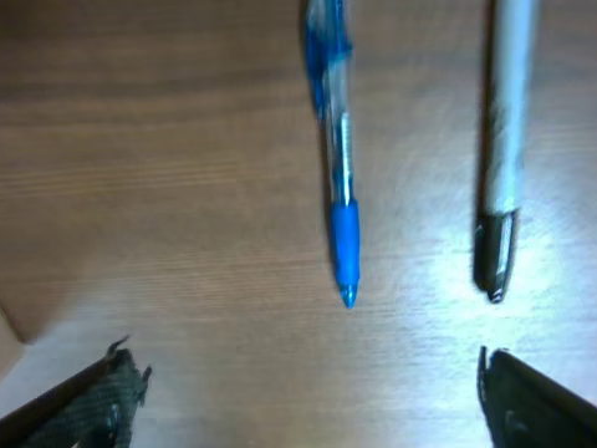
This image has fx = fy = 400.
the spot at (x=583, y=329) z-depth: 205 millimeters
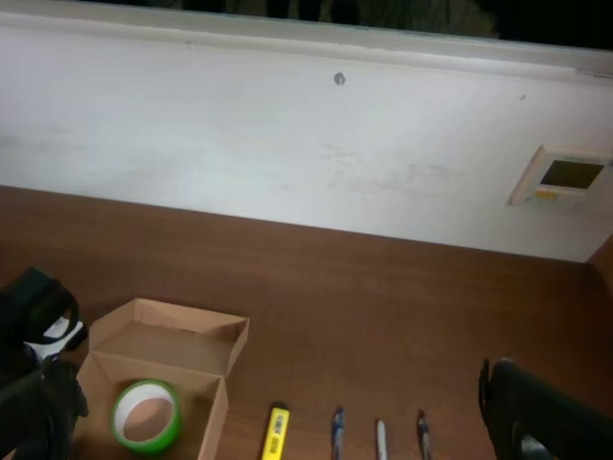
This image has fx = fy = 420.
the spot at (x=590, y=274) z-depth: 864 millimeters
